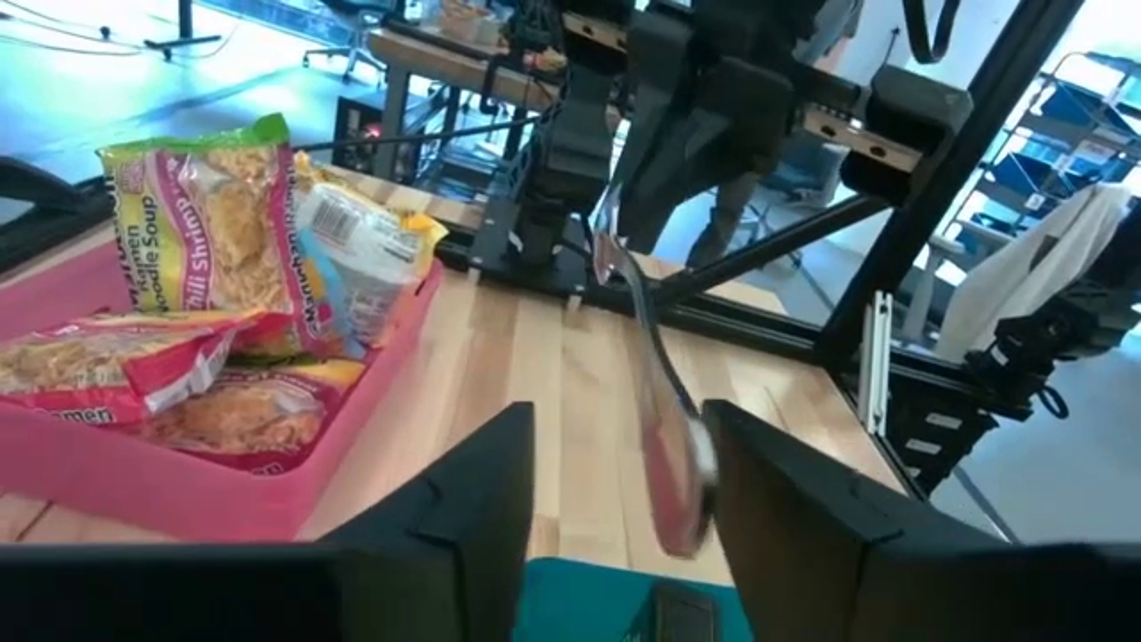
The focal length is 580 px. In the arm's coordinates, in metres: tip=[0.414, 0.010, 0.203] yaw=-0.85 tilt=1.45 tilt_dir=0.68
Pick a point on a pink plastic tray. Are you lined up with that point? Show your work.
Pink plastic tray: at (81, 466)
Where the gripper would land if it went straight down: below the picture
Offset right in the picture ~ -0.192 m
Offset up in the picture ~ 0.109 m
Picture right, in the arm's axes = (cos(yaw), sin(yaw)) = (cos(-0.85), sin(-0.85)) = (0.660, -0.751)
Picture up, in the arm's axes = (-sin(yaw), cos(yaw)) = (0.751, 0.660)
Move = offset right * picture right + offset up * picture up = -0.192 * (0.660, -0.751) + 0.109 * (0.751, 0.660) = (-0.045, 0.216) m
Target = tip + move = (0.414, 0.010) + (-0.045, 0.216) = (0.369, 0.226) m
Distance to move = sqrt((-0.045)**2 + 0.216**2) = 0.221 m
Lined up (within 0.02 m)? 0.221 >= 0.02, so no
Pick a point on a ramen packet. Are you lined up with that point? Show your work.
Ramen packet: at (104, 368)
Where the gripper would land if it went straight down: below the picture
Offset right in the picture ~ -0.182 m
Offset up in the picture ~ 0.115 m
Picture right, in the arm's axes = (cos(yaw), sin(yaw)) = (cos(-0.85), sin(-0.85)) = (0.660, -0.751)
Picture up, in the arm's axes = (-sin(yaw), cos(yaw)) = (0.751, 0.660)
Move = offset right * picture right + offset up * picture up = -0.182 * (0.660, -0.751) + 0.115 * (0.751, 0.660) = (-0.034, 0.213) m
Target = tip + move = (0.414, 0.010) + (-0.034, 0.213) = (0.380, 0.223) m
Distance to move = sqrt((-0.034)**2 + 0.213**2) = 0.216 m
Lined up (within 0.02 m)? 0.216 >= 0.02, so no
